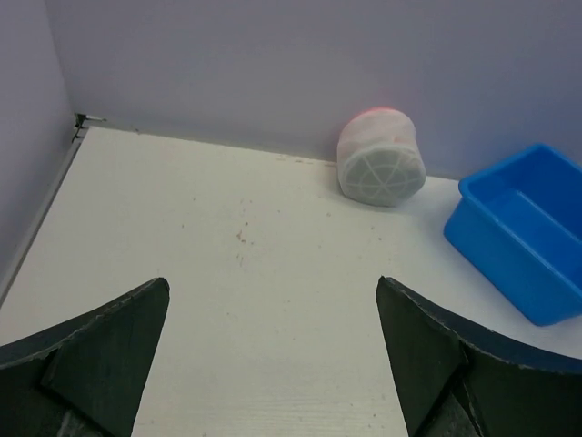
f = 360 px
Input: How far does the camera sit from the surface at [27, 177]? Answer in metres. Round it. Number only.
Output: 0.54
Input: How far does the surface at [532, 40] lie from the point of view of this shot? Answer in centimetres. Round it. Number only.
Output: 64
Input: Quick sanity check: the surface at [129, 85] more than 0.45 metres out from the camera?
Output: Yes
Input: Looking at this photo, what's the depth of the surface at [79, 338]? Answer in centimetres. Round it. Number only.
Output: 8
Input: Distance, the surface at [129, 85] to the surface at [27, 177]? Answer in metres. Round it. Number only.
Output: 0.24
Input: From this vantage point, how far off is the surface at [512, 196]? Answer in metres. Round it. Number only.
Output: 0.87
